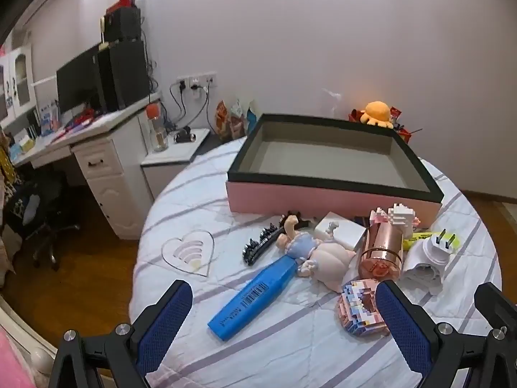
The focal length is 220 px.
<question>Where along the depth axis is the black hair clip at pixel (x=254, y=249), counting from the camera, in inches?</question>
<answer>9.0 in</answer>
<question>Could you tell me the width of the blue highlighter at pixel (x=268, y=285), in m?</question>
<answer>0.026 m</answer>
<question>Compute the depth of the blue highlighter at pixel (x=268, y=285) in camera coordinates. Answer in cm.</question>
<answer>19.4 cm</answer>
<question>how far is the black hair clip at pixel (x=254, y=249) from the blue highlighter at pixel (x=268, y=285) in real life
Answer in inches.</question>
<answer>1.9 in</answer>
